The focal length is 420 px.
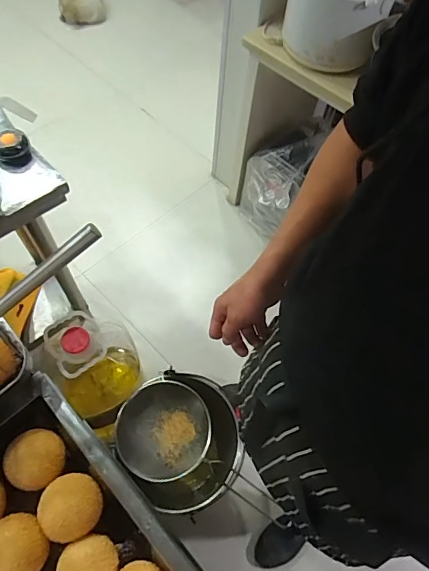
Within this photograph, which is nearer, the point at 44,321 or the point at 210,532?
the point at 210,532

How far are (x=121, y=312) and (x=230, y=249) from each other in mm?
490

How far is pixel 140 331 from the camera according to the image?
157.3cm

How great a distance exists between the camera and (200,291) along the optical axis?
1.625 m

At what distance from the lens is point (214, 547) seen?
122.3cm

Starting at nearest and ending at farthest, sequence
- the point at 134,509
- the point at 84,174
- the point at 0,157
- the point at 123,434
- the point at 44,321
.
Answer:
1. the point at 134,509
2. the point at 0,157
3. the point at 123,434
4. the point at 44,321
5. the point at 84,174

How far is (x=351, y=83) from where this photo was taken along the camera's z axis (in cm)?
115.3

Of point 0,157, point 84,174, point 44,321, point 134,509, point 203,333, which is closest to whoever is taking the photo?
point 134,509

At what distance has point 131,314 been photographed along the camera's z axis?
1.604 m

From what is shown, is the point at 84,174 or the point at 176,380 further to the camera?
the point at 84,174

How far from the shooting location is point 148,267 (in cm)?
167.8

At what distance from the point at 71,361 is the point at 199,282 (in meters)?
0.701

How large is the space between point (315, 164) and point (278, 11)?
0.983m

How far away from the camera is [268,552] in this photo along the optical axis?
3.984 ft

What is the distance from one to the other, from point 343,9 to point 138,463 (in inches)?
47.57

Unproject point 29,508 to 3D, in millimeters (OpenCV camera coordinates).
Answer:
(-276, 332, 659)

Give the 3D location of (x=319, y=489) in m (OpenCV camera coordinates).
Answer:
(0.112, 0.216, 0.463)

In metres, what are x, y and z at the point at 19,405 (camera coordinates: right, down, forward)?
(-0.303, 0.184, 0.675)

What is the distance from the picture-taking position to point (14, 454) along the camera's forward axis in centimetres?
64.5

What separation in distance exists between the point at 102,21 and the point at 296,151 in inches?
64.41

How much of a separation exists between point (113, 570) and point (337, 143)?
0.642 meters

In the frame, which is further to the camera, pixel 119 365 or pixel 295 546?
pixel 119 365

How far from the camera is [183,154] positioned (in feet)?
6.849
